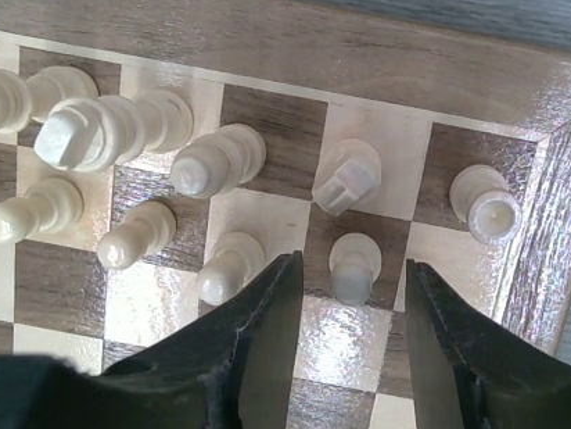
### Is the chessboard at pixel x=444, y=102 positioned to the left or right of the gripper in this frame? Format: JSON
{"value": "right"}

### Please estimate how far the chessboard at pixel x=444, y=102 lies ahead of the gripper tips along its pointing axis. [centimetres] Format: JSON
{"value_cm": 4.0}

